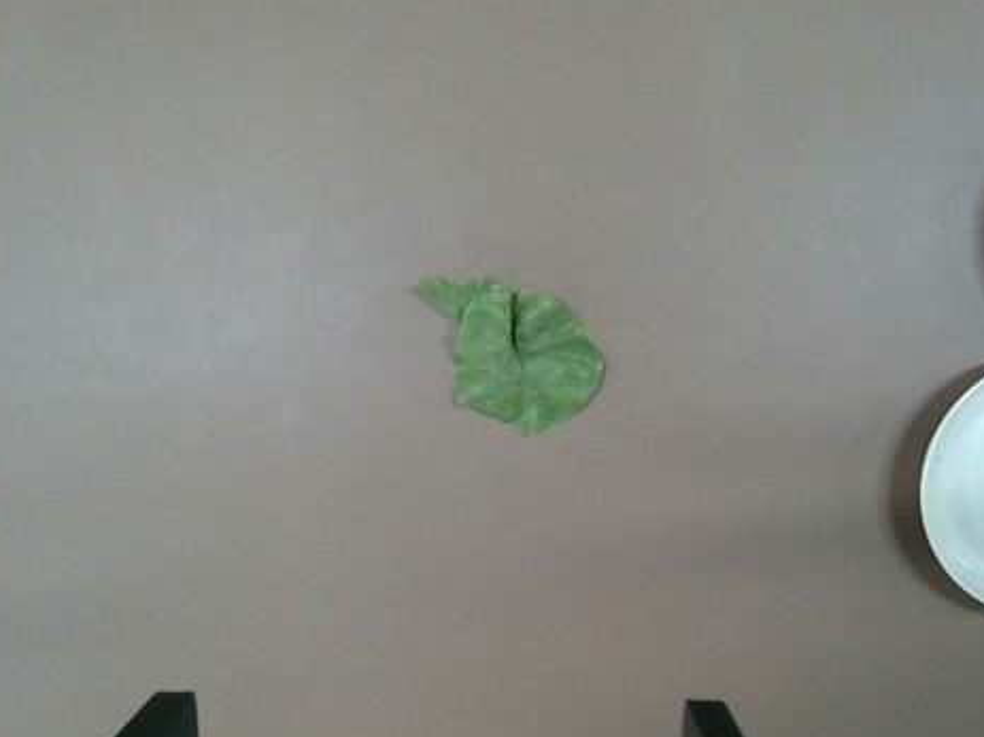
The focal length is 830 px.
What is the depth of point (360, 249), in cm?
62.2
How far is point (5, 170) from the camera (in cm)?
62.1
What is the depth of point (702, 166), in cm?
61.0
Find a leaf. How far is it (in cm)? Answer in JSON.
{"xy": [532, 366], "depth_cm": 62.1}
